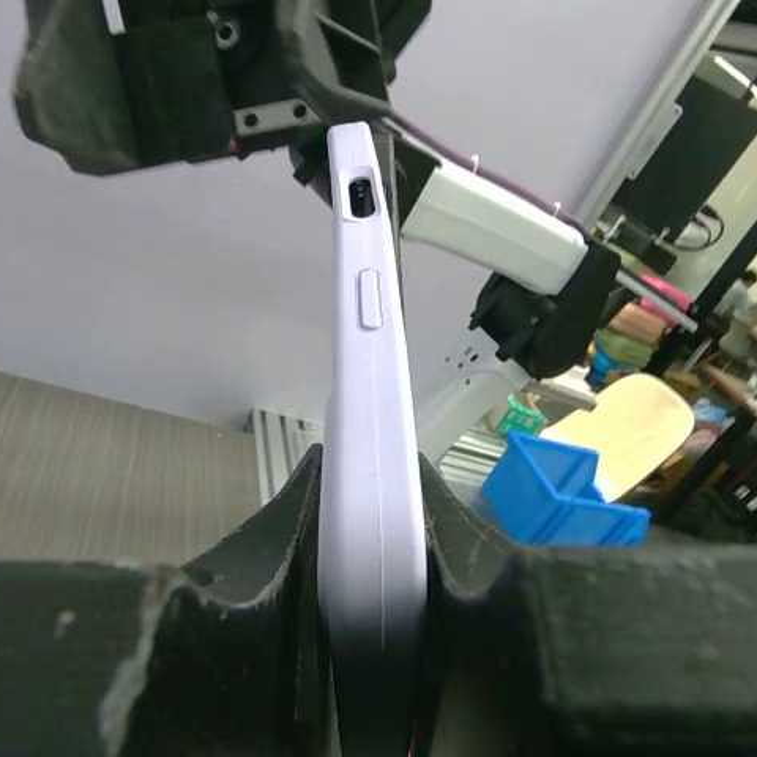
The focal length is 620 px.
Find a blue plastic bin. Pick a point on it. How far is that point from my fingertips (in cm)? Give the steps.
Where the fingertips would meet: at (369, 457), depth ~ 14.9 cm
Blue plastic bin: at (544, 497), depth ~ 86.7 cm
Ahead = object depth - fingertip depth = 86.7 - 14.9 = 71.8 cm
Right of the fingertips ~ 23.0 cm
Down from the fingertips ~ 14.4 cm
Distance = sqrt(ahead**2 + right**2 + down**2) = sqrt(71.8**2 + 23.0**2 + 14.4**2) = 76.8 cm
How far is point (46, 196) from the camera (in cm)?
66.7
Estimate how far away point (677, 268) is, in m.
4.52
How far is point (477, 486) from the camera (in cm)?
101.0
